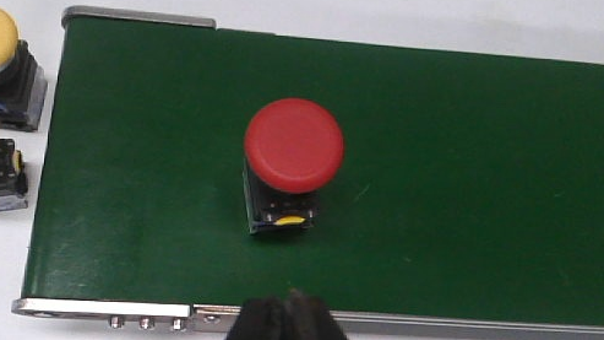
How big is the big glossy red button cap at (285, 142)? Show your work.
True span ≈ 4.0 cm
Endpoints: (247, 129), (341, 161)
Span in pixels = √((341 − 247)² + (161 − 129)²) = 99 px
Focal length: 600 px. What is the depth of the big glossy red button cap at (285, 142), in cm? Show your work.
Distance from the camera = focal length × true span / span in pixels = 600 × 4.0 / 99 = 24.2 cm
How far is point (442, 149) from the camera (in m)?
0.319
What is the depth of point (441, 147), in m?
0.319
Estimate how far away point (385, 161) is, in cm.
31.3
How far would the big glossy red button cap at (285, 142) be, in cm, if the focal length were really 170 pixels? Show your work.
Distance from the camera = focal length × true span / span in pixels = 170 × 4.0 / 99 = 6.9 cm
